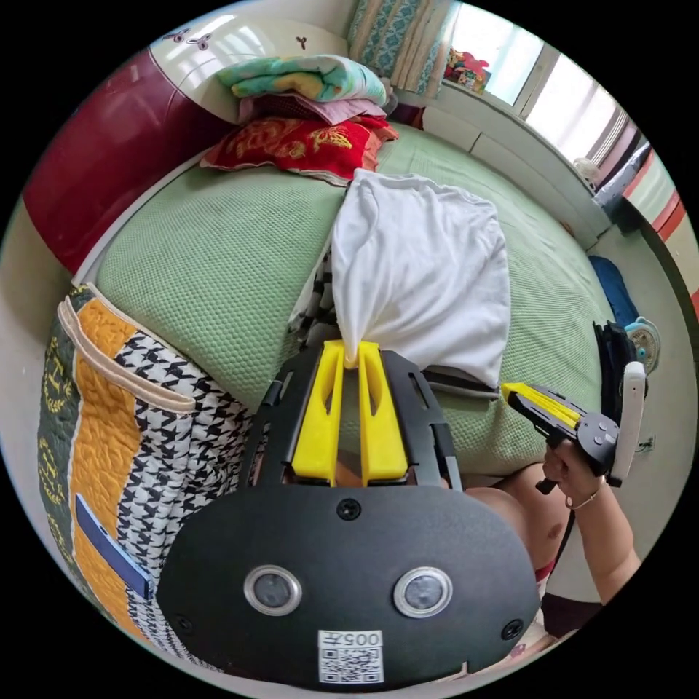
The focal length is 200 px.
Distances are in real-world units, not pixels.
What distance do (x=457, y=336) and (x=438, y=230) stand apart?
0.643 ft

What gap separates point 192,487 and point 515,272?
32.87 inches

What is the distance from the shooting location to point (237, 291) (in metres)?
0.264

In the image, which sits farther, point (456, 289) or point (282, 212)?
point (282, 212)

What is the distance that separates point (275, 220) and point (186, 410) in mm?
357

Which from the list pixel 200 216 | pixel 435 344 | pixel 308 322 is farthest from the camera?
pixel 200 216

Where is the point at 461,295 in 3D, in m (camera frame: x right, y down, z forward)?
(0.173, -0.093, 0.288)

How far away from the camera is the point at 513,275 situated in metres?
0.398

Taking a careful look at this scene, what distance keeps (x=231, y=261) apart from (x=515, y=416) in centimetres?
57.7

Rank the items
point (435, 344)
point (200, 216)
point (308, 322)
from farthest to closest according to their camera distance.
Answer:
point (200, 216) → point (435, 344) → point (308, 322)

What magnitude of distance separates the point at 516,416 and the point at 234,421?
0.516 meters

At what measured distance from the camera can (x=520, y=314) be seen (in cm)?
36.0

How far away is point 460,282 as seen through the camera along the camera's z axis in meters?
0.287

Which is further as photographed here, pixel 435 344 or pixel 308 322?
pixel 435 344

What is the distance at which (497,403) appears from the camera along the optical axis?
310 mm

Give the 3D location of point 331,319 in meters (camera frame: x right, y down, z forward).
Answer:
(-0.022, -0.037, 0.216)

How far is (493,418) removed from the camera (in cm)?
30.4

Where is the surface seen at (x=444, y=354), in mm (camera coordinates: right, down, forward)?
(131, 1, 274)

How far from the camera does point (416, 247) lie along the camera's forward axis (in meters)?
0.265

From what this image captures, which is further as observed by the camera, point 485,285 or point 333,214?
point 333,214

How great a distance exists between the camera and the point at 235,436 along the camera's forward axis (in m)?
0.305

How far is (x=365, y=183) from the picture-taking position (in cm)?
32.9

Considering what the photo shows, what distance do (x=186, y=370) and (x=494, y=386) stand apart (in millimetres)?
477
